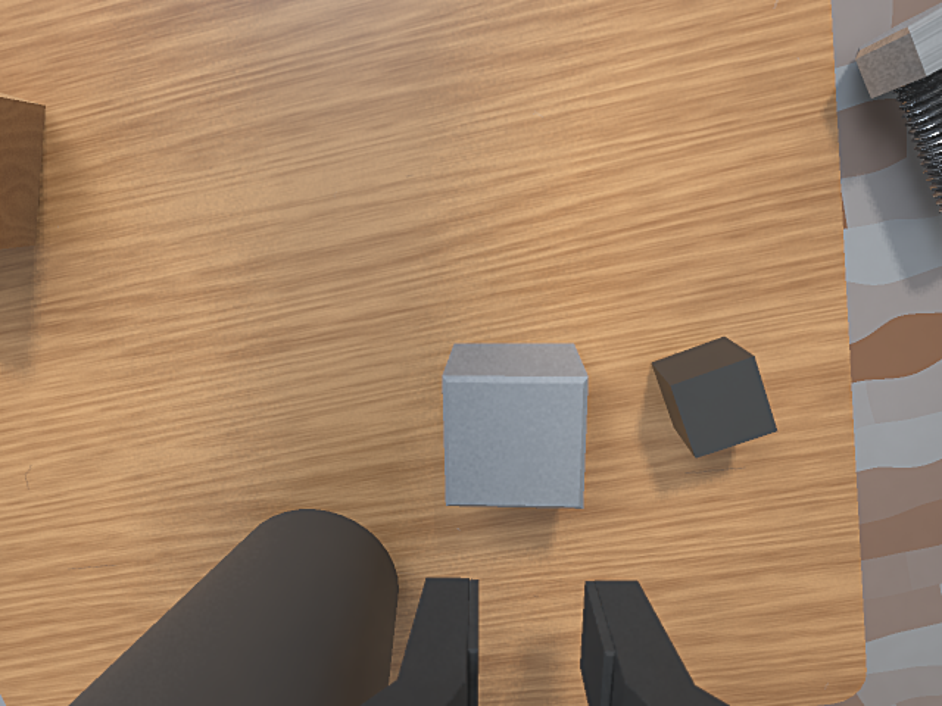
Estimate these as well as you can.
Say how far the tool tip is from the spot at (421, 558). 6.7cm
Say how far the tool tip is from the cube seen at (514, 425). 3.8cm
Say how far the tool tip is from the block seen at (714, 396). 6.4cm
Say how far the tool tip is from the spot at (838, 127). 12.9cm
